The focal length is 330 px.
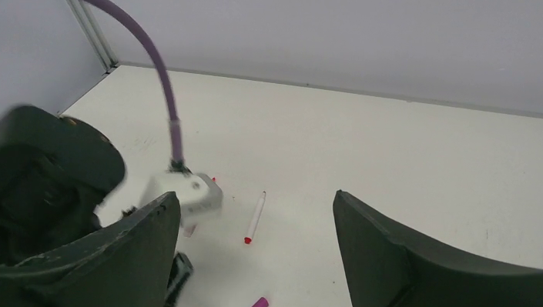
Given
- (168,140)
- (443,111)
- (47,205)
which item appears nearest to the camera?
(47,205)

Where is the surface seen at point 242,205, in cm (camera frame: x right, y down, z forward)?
(-4.3, 7.5, 48.2)

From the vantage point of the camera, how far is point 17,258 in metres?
0.19

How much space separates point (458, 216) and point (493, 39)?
10.60 inches

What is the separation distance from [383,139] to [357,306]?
45.7 centimetres

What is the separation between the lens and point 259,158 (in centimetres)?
54.4

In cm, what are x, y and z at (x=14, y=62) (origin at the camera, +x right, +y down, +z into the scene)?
(-55.4, -19.6, 69.4)

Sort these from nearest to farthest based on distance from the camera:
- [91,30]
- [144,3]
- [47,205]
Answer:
[47,205]
[144,3]
[91,30]

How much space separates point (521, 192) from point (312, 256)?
11.35 inches

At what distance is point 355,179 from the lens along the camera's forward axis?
491 mm

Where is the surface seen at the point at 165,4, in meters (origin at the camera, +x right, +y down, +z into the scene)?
(-0.222, -0.311, 0.687)

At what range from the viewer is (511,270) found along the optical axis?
0.06 m

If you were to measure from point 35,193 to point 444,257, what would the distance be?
196 millimetres

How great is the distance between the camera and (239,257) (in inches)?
16.65

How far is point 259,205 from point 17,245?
320mm

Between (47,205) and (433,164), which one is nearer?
(47,205)

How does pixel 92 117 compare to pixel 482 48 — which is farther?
pixel 92 117

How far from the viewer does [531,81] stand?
1.679 feet

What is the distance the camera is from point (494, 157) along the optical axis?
488 millimetres

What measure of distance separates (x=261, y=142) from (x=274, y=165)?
0.194ft

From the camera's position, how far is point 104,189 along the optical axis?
191mm

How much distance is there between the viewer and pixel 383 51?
1.875 feet

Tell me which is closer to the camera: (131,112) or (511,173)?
(511,173)
